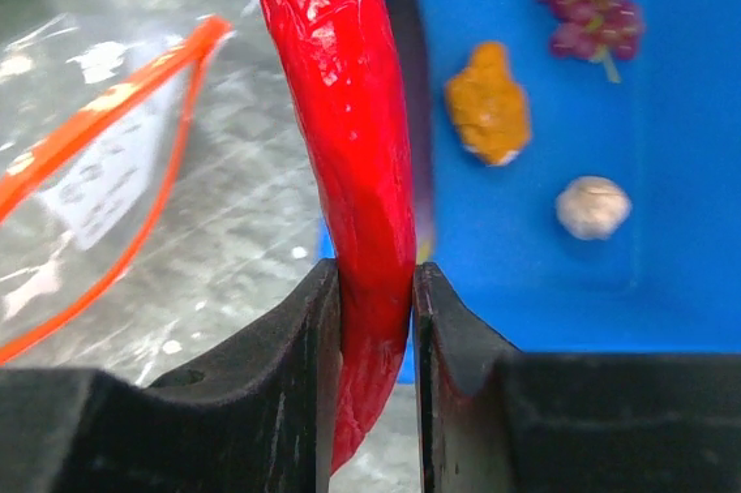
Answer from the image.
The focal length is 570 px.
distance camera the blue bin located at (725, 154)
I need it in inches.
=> 15.3in
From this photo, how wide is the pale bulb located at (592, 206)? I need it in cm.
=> 4.6cm
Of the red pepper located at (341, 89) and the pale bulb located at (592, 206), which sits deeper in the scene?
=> the pale bulb
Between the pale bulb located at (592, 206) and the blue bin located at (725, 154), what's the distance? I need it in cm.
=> 9.9cm
